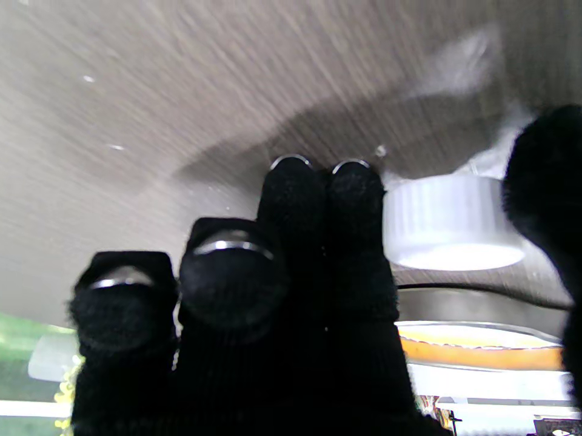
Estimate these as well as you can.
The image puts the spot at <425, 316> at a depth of 15.8 cm.
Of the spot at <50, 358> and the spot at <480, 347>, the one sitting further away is the spot at <50, 358>.
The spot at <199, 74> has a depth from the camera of 6.8 cm.
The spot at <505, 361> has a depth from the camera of 27.8 cm.
